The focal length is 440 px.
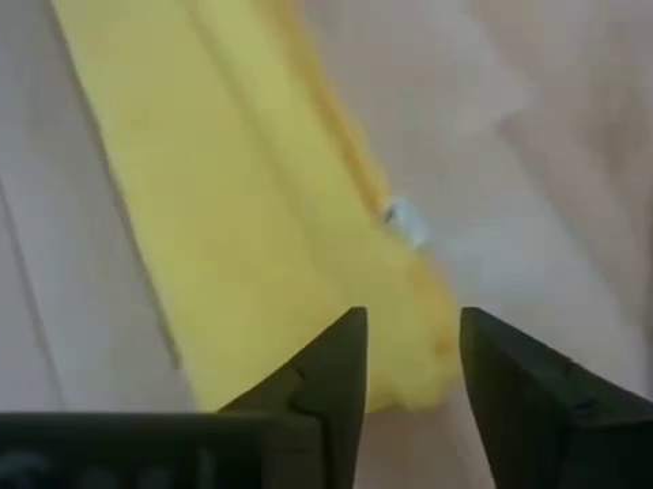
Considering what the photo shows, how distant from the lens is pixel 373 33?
0.194 m

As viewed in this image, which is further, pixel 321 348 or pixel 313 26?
pixel 313 26

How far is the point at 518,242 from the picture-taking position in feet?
0.515

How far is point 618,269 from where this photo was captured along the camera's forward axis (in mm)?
147

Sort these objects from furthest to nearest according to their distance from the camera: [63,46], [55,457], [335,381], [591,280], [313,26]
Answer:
[63,46], [313,26], [591,280], [335,381], [55,457]

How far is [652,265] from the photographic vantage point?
0.145 m

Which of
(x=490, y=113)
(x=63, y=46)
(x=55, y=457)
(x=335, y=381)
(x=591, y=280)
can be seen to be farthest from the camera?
(x=63, y=46)

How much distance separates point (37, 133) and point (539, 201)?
222 millimetres

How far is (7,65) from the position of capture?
0.230 metres

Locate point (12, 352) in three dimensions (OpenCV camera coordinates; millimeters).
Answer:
(-124, 43, 187)

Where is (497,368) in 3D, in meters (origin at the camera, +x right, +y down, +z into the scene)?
(0.032, 0.023, 0.079)

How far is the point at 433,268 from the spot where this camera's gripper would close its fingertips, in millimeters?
57

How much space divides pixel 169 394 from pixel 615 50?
22.2cm

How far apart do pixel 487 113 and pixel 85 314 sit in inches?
7.10

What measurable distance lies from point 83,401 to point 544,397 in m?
0.171

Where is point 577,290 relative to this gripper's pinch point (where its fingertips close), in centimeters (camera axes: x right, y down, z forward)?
(6.8, -0.3, 4.1)

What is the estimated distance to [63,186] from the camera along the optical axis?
204 mm

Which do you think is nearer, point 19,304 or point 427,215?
point 427,215

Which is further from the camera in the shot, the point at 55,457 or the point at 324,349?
the point at 324,349

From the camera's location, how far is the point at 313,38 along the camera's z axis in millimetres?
199

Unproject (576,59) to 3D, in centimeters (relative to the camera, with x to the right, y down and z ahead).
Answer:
(10.2, -7.6, 17.1)

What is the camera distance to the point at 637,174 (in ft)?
0.506

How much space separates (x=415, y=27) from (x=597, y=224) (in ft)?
0.371

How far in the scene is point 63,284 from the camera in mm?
191

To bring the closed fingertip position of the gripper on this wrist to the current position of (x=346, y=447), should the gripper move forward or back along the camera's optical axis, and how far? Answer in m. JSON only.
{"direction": "back", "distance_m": 0.032}

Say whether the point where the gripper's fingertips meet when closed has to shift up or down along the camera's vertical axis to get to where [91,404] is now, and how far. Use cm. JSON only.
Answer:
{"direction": "down", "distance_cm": 4.1}

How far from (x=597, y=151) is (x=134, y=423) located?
7.04 inches
